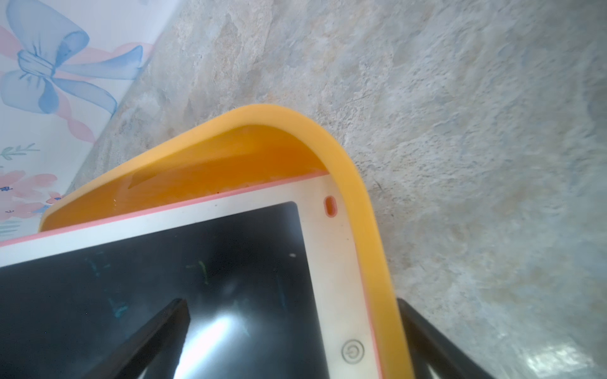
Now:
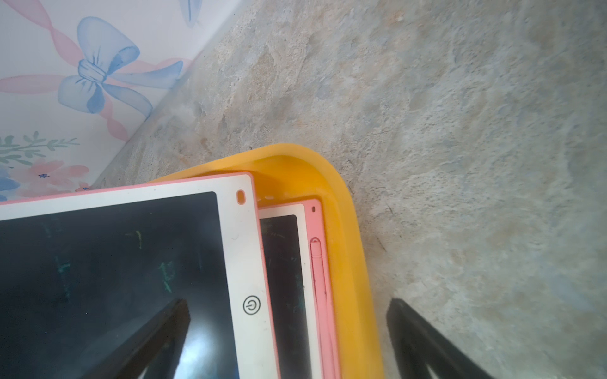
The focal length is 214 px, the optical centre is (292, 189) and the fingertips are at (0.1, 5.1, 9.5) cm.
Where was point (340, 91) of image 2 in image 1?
[313, 55]
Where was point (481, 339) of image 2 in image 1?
[493, 325]
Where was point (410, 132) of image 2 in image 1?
[395, 92]
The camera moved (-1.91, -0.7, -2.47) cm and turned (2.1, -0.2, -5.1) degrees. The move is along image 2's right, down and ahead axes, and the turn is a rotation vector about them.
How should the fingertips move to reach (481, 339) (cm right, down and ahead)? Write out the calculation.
In image 1: (493, 325)
Lens distortion: small, but non-square pixels can throw off triangulation
Depth ~ 14.3 cm
Right of the camera ~ 12.8 cm
Down from the camera ~ 9.4 cm
From the fingertips = (right, down, depth) - fingertips = (12.8, 9.4, 14.3) - (0.1, 5.1, 9.5) = (12.7, 4.3, 4.8) cm
Between the fingers? no
